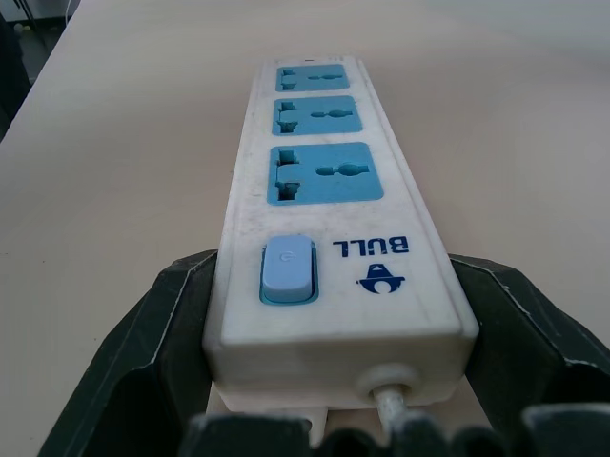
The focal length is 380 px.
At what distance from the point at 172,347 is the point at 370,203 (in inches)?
2.42

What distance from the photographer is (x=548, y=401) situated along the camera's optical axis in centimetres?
6.0

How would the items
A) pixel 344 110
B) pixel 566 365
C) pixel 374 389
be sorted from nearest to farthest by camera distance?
pixel 566 365 < pixel 374 389 < pixel 344 110

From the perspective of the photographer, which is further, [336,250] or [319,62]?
[319,62]

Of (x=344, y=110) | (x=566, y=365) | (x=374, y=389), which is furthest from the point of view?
(x=344, y=110)

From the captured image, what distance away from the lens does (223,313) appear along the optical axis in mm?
75

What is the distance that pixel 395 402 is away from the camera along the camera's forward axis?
7.7 cm

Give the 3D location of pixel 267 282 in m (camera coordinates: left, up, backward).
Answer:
(0.007, -0.011, -0.077)

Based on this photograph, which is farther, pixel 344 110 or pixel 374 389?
pixel 344 110

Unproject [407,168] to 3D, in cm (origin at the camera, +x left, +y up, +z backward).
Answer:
(-3.2, 1.8, -11.3)

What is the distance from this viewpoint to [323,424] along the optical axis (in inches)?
3.53

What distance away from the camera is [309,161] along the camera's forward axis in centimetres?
11.8

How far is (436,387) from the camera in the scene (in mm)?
81

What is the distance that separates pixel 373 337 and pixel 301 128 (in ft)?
0.28

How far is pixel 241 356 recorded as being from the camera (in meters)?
0.07

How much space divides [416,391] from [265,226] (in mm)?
52

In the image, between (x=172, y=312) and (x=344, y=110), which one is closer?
(x=172, y=312)

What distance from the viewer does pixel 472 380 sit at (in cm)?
7.8

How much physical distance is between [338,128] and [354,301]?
0.08 metres

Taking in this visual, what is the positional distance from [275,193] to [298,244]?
2.6 cm

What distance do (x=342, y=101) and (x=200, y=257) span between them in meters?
0.10

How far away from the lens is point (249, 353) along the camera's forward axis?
0.07m

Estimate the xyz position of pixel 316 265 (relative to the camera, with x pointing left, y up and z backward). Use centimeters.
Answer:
(-0.4, -0.8, -8.4)
